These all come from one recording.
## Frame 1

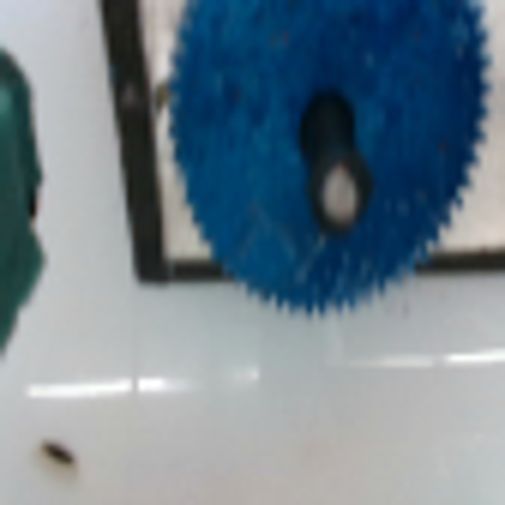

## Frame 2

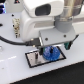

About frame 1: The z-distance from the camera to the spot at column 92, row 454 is 37.6 centimeters.
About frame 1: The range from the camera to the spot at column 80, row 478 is 37.6 centimeters.
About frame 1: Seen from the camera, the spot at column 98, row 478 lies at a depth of 37.9 centimeters.
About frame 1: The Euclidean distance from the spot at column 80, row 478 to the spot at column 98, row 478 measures 1.7 centimeters.
